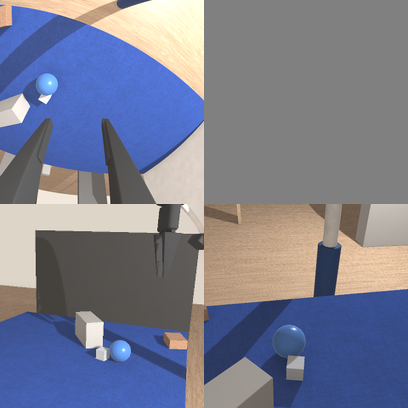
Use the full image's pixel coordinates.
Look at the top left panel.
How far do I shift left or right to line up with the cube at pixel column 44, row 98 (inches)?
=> Left: 5.0 inches.
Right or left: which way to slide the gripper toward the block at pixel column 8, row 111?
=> Left.
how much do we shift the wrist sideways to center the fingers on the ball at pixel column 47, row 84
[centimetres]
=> Left: 10.0 centimetres.
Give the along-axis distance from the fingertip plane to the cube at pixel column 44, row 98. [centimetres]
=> 24.5 centimetres.
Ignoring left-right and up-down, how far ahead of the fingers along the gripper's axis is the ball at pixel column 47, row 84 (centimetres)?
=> 21.3 centimetres.
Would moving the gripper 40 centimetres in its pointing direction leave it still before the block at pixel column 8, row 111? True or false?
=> False.
